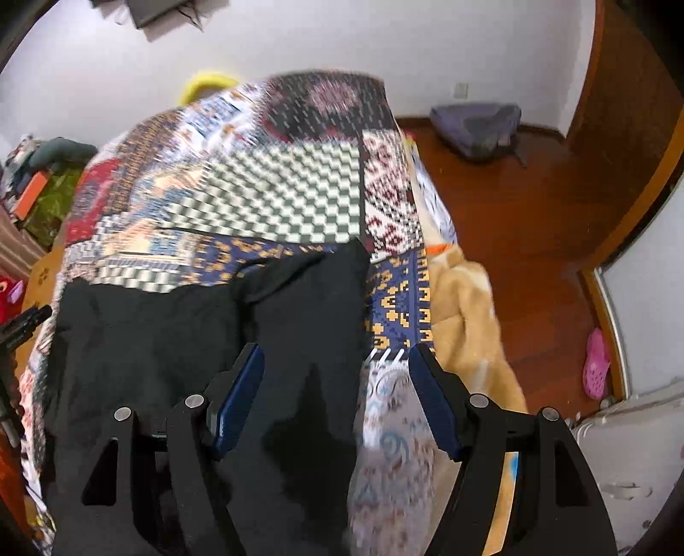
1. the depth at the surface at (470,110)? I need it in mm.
902 millimetres
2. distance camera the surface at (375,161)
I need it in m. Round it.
0.36 metres
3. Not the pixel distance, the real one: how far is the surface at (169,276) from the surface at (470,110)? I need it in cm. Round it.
130 centimetres
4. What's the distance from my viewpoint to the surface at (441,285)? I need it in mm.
217 millimetres
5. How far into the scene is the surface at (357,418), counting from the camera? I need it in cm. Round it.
16 centimetres
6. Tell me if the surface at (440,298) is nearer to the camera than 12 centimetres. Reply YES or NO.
NO
